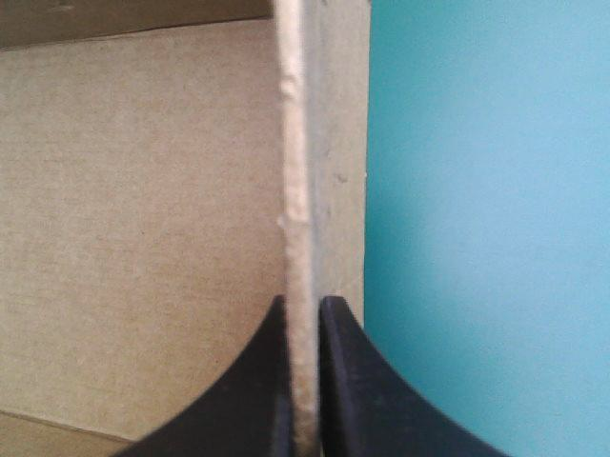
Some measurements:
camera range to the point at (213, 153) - 19.6 cm.
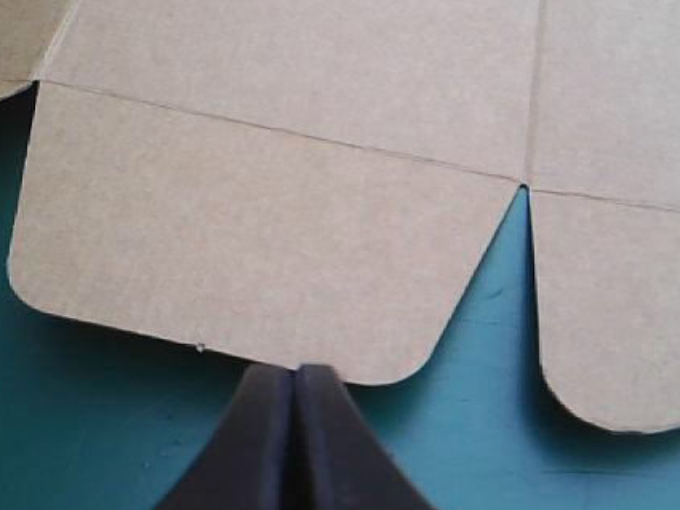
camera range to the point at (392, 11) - 33.4 cm.
